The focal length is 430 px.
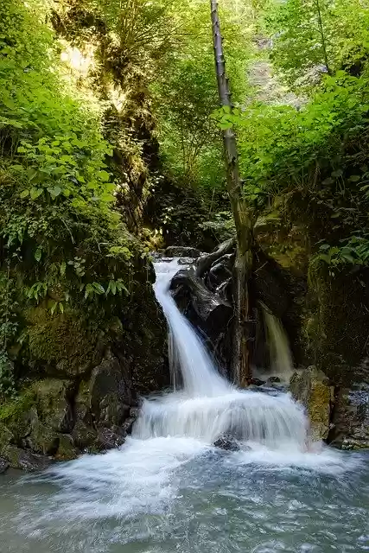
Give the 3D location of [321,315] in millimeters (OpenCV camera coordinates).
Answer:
(1948, 557, 6137)

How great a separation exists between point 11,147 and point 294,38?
312 inches

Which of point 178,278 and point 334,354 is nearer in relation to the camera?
point 334,354

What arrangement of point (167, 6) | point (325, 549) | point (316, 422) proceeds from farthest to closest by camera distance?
point (167, 6), point (316, 422), point (325, 549)

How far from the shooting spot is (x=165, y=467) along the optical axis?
4.57 meters

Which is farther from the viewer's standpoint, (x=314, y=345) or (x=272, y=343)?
(x=272, y=343)

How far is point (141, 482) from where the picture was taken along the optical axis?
4.21m

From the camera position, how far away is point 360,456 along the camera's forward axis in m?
4.79

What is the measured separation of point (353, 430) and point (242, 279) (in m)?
2.65

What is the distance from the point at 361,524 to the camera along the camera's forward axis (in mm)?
3412

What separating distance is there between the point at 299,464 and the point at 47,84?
19.8 feet

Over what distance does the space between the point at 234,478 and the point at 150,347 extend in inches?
108

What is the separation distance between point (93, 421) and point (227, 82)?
18.0 ft

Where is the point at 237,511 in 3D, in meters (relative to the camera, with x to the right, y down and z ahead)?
(0.45, 1.98, 3.65)

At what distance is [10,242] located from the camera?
5117mm

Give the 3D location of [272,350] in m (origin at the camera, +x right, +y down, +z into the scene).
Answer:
(1.55, 1.30, 7.60)

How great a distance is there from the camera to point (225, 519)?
139 inches

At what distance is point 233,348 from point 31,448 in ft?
11.3

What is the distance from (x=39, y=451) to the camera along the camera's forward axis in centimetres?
473

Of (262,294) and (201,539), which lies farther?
(262,294)

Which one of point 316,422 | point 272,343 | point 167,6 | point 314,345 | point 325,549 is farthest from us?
point 167,6

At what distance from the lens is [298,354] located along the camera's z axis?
7.43m

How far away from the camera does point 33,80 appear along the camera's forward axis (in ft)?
18.6
